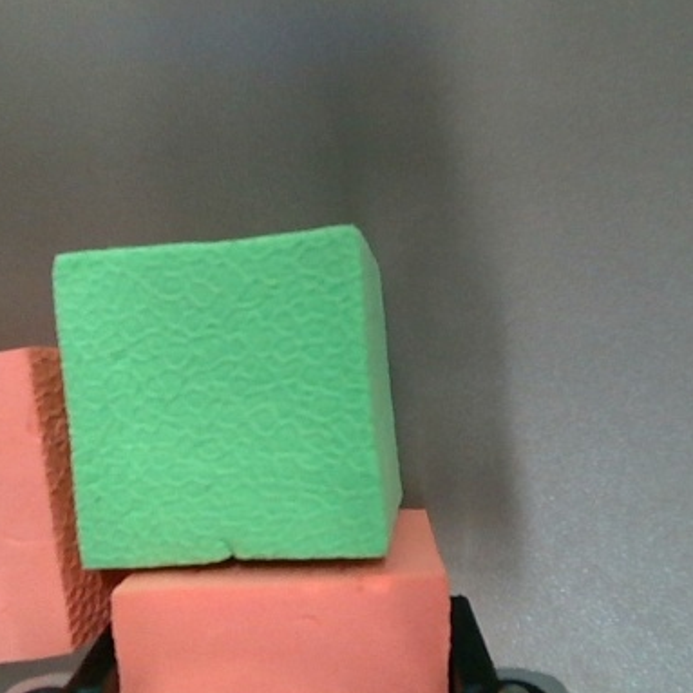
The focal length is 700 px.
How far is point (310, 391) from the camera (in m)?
0.120
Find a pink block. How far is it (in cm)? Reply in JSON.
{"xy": [279, 681], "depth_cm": 12.2}
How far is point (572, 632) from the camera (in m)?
0.175
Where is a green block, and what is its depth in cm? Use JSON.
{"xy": [223, 364], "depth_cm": 12.2}
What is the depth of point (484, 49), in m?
0.178
